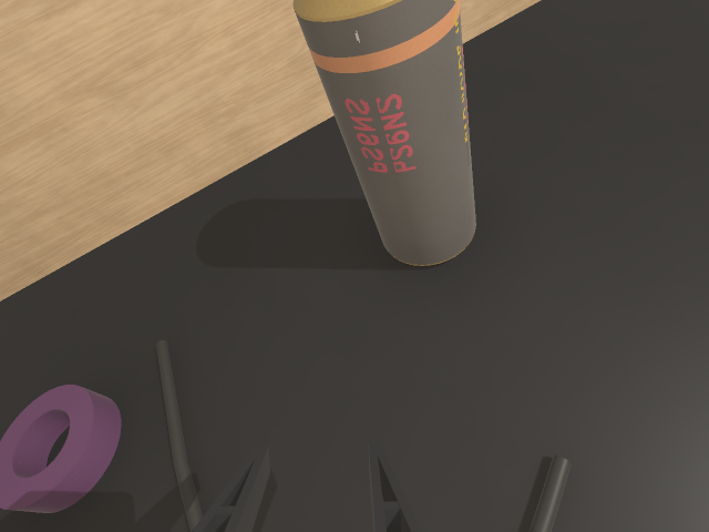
Between the can at column 400, row 115 and point column 177, row 136, which is at greater depth? -> Point column 177, row 136.
From where this photo was taken, how far away is point column 638, row 74 (centimetres)? -> Approx. 24.8 cm.
Point column 218, row 415 is less than 40 cm from camera, true? -> Yep.
Along the viewing direction, how far away is point column 347, row 444 (centimetres)? -> Approx. 17.1 cm.
